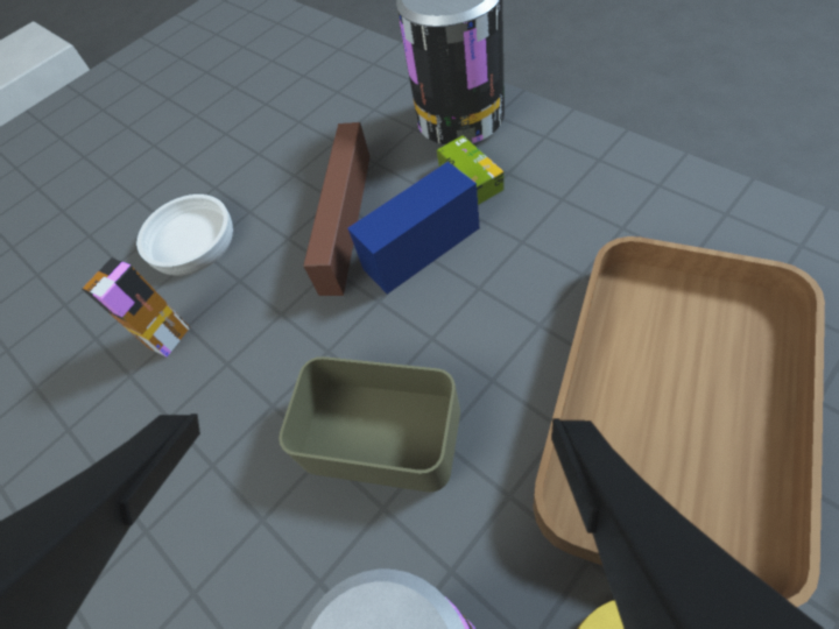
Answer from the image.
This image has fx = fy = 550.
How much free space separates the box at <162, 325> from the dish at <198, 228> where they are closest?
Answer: 4cm
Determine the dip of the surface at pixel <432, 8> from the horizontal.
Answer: 0°
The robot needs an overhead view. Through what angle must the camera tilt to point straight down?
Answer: 34°
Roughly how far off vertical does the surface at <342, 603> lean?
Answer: 89°
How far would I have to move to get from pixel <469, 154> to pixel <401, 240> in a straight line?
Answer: 11cm
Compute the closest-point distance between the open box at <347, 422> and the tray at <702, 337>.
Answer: 5cm
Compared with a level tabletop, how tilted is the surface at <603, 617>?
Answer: 0°
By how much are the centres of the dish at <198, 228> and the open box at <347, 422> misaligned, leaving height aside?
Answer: 23cm
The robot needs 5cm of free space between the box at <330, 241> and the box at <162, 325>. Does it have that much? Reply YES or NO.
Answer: YES
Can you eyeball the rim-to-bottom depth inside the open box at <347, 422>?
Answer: 3cm
